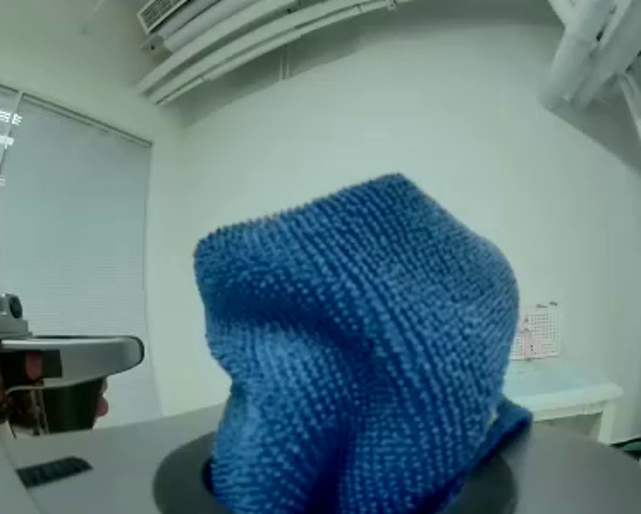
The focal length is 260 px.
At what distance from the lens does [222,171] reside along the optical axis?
190.5cm

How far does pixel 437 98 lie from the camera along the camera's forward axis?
1.253 metres

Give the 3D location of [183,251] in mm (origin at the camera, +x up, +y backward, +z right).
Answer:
(41, -2043, -1145)

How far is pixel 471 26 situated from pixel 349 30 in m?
0.841

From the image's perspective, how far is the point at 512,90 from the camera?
106.8cm

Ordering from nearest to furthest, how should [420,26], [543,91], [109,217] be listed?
[543,91] < [420,26] < [109,217]

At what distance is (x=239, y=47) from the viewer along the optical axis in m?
1.454

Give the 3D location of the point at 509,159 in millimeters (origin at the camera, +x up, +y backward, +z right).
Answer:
(506, -1093, 964)

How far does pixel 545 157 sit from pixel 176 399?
10.001 ft

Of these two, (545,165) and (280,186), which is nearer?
(545,165)

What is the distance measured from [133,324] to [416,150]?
2.256m

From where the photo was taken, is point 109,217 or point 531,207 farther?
point 109,217

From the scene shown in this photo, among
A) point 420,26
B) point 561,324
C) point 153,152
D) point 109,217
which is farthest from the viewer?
point 153,152

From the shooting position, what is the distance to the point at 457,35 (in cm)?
118.8

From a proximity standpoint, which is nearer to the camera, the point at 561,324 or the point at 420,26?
the point at 561,324

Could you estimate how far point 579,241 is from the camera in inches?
36.62

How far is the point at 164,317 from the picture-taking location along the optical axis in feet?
6.305

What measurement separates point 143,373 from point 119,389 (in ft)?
0.723

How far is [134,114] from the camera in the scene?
5.670 feet

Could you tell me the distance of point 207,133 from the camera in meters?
2.023

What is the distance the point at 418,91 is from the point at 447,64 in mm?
266

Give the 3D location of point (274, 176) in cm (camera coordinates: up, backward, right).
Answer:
(54.2, -169.5, -31.5)

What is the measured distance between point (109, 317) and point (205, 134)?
1.623 metres
